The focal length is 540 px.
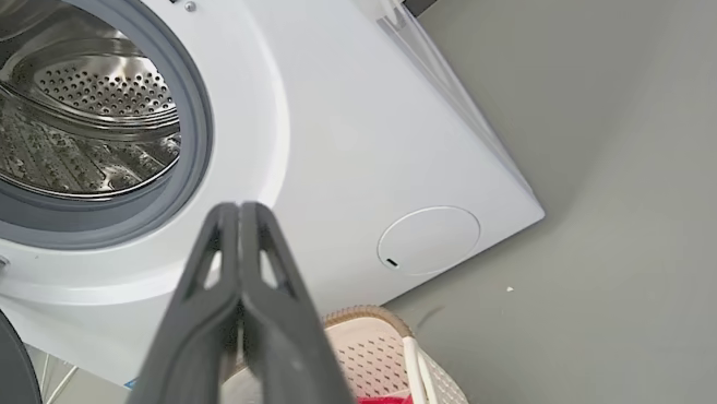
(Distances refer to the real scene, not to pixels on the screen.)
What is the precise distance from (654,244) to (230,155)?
0.425 metres

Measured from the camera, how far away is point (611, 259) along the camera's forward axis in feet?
2.022

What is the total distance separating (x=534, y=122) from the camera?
777mm

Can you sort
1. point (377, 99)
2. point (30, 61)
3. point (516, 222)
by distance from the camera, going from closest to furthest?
point (377, 99) < point (516, 222) < point (30, 61)

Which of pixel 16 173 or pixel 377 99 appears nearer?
pixel 377 99

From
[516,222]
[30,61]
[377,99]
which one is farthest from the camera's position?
[30,61]

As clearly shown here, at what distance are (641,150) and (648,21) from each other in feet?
0.639

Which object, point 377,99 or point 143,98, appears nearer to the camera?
point 377,99

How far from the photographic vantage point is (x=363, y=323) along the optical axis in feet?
1.867

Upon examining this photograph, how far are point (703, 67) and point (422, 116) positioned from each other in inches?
13.92

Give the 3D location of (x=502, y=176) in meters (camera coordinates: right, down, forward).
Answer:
(0.140, -0.027, 0.595)

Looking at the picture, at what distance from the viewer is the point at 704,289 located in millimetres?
553

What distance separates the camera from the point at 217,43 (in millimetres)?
449

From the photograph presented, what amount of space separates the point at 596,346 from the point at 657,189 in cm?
17.7

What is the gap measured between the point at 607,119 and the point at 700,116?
0.301ft

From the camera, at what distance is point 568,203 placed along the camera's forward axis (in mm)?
680

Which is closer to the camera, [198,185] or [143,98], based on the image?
[198,185]

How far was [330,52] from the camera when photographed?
17.99 inches

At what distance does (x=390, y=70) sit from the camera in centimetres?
48.1

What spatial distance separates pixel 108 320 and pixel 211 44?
40.4 centimetres

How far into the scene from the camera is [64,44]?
0.781 meters

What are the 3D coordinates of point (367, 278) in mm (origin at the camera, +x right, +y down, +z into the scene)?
(7, 92, 670)

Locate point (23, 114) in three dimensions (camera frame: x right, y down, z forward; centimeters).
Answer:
(-56.7, -15.1, 81.8)
